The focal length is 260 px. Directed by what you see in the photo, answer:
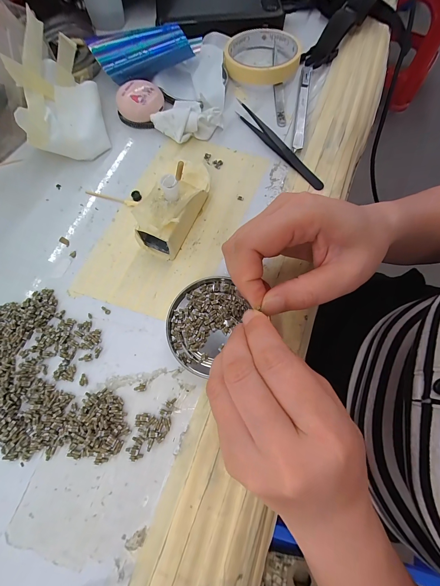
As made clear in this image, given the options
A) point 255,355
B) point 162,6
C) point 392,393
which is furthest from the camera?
point 162,6

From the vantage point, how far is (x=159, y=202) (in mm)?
208

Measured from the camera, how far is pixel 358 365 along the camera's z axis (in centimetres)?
30.1

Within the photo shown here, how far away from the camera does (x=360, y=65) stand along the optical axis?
12.30 inches

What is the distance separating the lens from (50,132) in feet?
0.785

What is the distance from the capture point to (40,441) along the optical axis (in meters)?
0.177

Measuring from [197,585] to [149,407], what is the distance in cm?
10.3

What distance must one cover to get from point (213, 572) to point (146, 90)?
0.400 metres

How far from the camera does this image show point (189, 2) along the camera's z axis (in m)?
0.326

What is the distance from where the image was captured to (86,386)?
0.633 feet

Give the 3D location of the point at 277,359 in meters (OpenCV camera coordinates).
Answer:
(0.025, 0.030, 0.114)

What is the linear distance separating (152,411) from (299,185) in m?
0.242

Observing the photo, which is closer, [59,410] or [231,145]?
[59,410]

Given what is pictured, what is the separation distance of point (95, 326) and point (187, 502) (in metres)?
0.140

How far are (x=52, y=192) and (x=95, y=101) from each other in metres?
0.110

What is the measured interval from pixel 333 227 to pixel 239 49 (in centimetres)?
32.3

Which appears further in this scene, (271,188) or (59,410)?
(271,188)

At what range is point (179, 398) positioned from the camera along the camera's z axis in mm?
191

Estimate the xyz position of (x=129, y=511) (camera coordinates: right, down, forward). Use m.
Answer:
(-0.060, 0.143, 0.169)

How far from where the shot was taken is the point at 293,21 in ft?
1.137

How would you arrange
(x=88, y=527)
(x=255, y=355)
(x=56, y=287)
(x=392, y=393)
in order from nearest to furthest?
(x=255, y=355)
(x=88, y=527)
(x=56, y=287)
(x=392, y=393)

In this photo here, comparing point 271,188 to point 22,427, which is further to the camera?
point 271,188

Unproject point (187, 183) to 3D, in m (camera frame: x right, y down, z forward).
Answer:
(-0.027, -0.091, 0.214)
